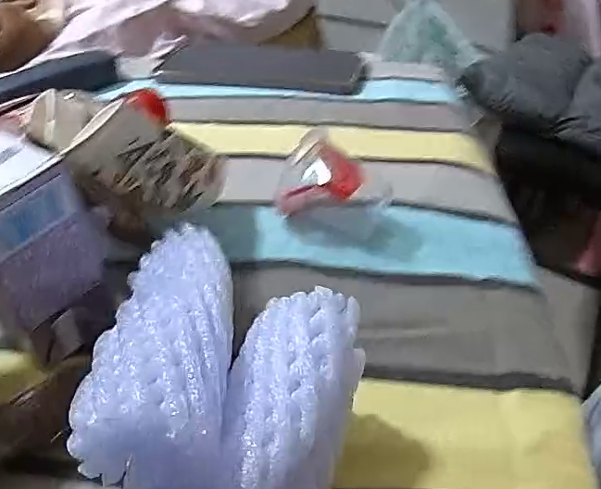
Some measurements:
Find the tabletop. Give the pixel, then the depth in inches. Answer: (457, 409), 6.8 inches
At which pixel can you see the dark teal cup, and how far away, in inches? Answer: Not in frame
Would the surface at (505, 145) be farther from the viewpoint than the surface at (359, 94)? (yes/no) Answer: Yes
From the surface at (256, 249), how far is the surface at (195, 157)? Answer: Around 1.8 inches
